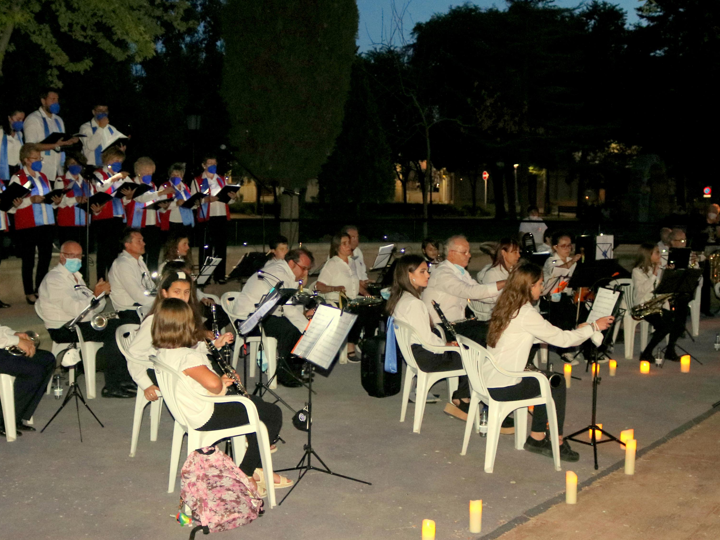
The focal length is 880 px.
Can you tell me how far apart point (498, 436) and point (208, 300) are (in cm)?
329

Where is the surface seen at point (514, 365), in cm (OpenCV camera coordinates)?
(111, 69, 630)

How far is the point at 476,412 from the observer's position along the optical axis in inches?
264

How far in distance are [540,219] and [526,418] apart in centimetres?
913

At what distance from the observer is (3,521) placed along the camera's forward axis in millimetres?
5233

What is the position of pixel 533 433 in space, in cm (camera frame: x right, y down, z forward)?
(132, 124, 665)

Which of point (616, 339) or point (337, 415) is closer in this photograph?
point (337, 415)

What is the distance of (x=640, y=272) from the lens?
10470 mm

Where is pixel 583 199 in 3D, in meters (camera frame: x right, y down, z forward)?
(13.29, -4.20, 52.06)

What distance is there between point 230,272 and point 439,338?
24.0ft

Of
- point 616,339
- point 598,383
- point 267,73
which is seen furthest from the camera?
point 267,73

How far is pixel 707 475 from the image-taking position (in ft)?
20.3

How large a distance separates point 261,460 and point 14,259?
7226 mm

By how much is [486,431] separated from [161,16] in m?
11.5

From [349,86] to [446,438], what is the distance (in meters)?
16.0

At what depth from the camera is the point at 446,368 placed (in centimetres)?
739

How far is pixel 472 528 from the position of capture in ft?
16.5

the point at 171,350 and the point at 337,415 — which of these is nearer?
the point at 171,350

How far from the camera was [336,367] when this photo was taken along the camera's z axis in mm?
9869

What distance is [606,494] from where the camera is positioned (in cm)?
579

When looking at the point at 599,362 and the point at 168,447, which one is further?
the point at 599,362

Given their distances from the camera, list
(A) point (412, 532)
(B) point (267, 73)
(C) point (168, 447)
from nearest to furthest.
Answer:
(A) point (412, 532), (C) point (168, 447), (B) point (267, 73)

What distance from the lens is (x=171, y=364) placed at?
17.7ft
